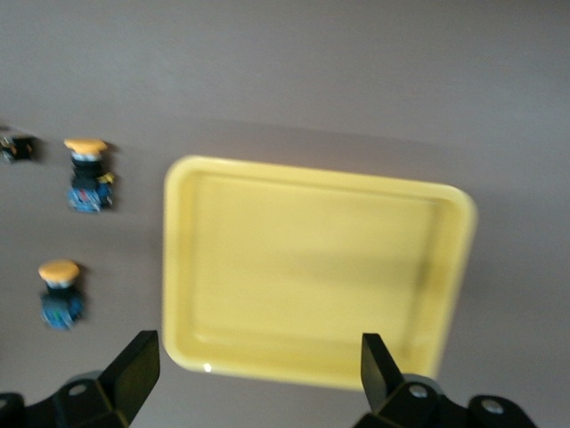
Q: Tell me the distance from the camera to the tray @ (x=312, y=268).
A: About 41.9 cm from the camera.
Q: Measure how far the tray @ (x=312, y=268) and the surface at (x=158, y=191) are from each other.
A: I get 20.4 cm.
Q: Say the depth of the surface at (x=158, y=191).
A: Roughly 40.4 cm from the viewpoint.
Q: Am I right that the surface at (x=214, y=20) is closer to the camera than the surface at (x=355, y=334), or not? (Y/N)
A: Y
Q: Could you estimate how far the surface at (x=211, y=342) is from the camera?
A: The camera is 45.0 cm from the surface at (x=211, y=342).
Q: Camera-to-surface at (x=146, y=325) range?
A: Roughly 45.0 cm.
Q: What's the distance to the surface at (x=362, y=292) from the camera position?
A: 42.4 cm or so.
